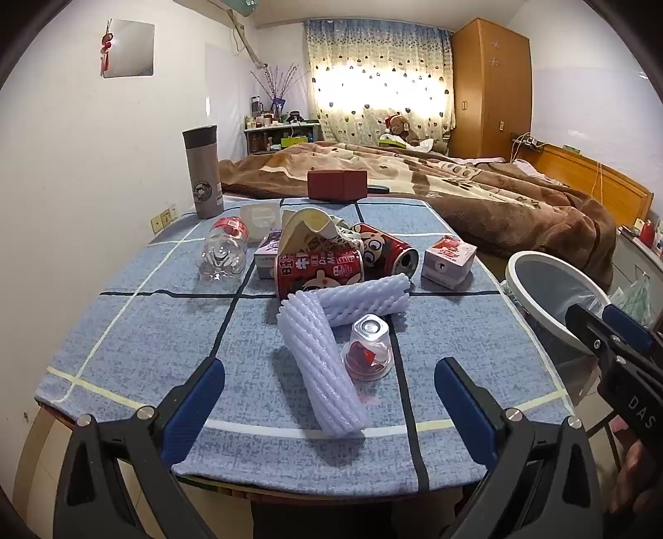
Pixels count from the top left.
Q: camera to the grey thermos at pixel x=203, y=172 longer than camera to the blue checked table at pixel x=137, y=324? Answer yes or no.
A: Yes
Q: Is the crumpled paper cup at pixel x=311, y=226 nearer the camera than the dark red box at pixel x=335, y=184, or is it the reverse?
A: The crumpled paper cup
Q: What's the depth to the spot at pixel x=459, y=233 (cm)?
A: 66.5 cm
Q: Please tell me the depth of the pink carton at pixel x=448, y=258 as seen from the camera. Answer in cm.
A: 26.7 cm
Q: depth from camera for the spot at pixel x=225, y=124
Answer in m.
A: 1.710 m
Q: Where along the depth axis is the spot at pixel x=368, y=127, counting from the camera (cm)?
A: 231.2 cm
